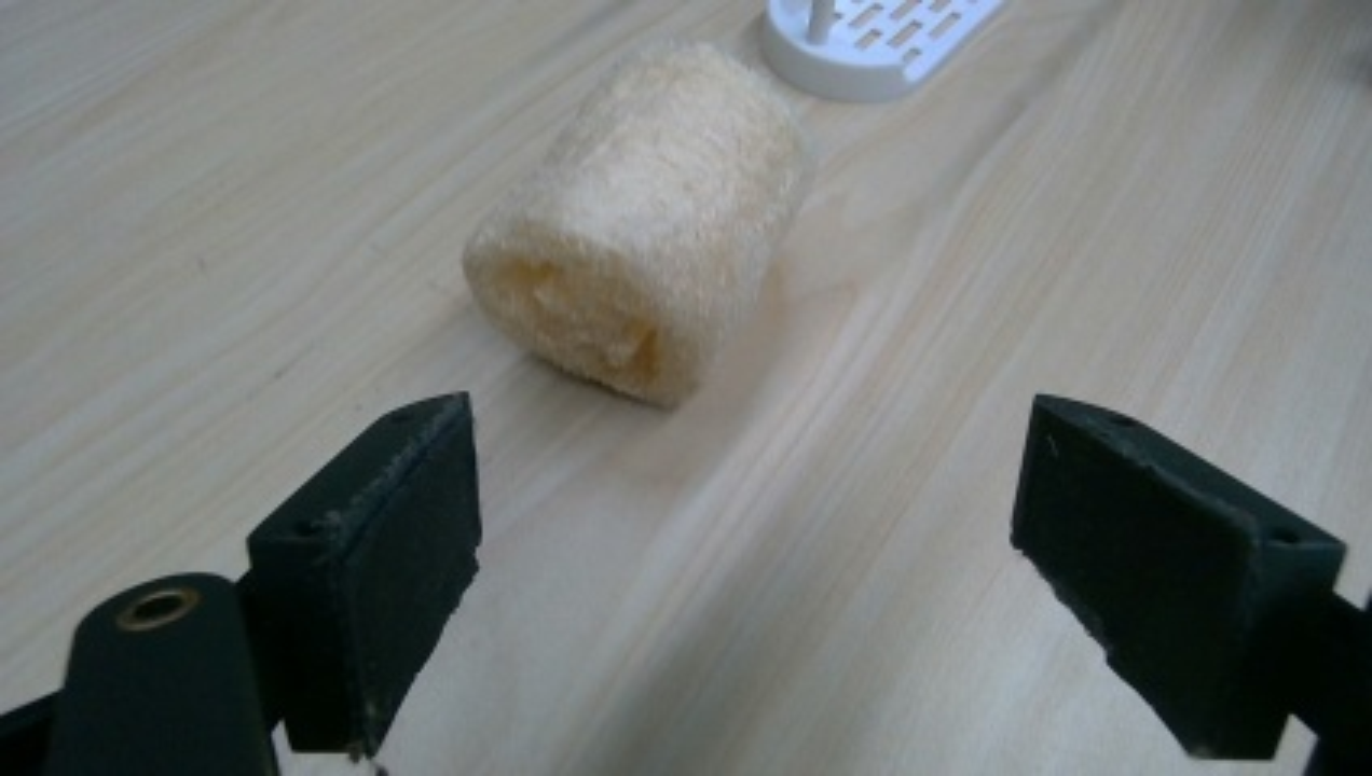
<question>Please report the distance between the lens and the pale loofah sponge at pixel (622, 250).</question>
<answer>Estimated at 0.139 meters.</answer>
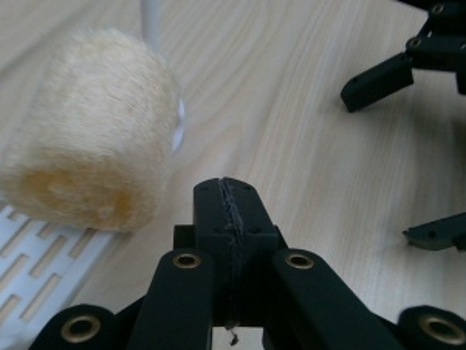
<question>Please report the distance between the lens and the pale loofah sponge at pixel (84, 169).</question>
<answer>Estimated at 0.119 meters.</answer>
